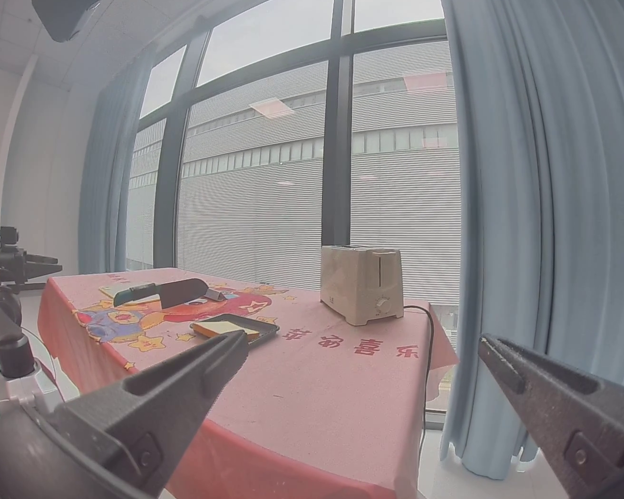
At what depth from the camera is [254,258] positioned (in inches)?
55.83

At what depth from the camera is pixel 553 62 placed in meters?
0.446

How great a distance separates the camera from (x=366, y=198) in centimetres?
107.1

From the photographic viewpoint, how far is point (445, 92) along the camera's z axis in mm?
836

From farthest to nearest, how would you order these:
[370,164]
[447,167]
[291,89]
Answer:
[291,89]
[370,164]
[447,167]

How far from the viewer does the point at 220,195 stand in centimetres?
154.9

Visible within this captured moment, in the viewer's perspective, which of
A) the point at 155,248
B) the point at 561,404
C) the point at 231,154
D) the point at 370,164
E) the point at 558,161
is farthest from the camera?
the point at 155,248

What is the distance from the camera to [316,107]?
3.823 feet

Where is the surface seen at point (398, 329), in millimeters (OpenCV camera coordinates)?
(165, 162, 464)

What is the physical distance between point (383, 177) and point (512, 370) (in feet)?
3.458

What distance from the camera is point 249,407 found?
260 mm

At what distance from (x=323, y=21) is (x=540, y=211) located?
1554mm

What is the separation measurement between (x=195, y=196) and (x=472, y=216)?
5.655ft

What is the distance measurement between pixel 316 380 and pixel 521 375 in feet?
0.956

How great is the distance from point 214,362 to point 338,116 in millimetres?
1179

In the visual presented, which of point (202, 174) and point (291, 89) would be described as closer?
point (291, 89)

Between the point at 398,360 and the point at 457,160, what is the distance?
0.864 meters

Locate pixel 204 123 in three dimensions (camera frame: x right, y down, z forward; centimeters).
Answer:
(-83.8, -89.7, 166.4)

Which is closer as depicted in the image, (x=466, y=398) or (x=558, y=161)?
(x=558, y=161)

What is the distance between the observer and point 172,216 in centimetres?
184.8

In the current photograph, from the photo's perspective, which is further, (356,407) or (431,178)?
(431,178)

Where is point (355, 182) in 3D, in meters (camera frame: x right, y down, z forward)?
(0.195, -0.308, 1.091)

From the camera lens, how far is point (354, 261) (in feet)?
1.666
